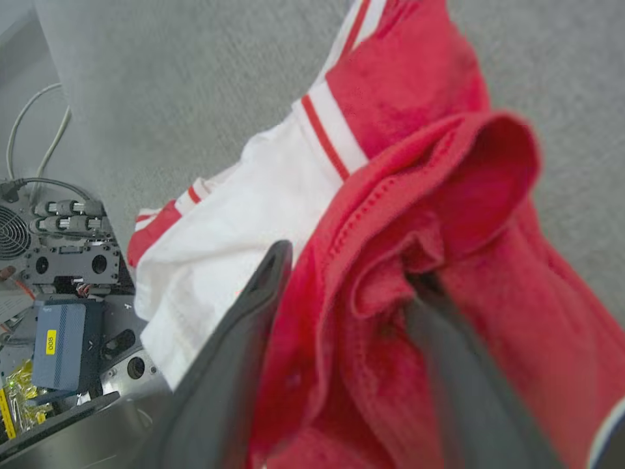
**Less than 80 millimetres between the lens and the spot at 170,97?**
no

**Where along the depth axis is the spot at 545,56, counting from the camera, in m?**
0.104 metres.

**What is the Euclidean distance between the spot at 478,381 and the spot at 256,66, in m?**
About 0.142 metres apart.

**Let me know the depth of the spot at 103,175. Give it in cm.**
Depth: 17.4 centimetres.

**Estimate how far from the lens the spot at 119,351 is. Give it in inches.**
Somewhere near 16.3 inches.

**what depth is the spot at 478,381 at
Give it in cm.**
It's 6.3 centimetres away.

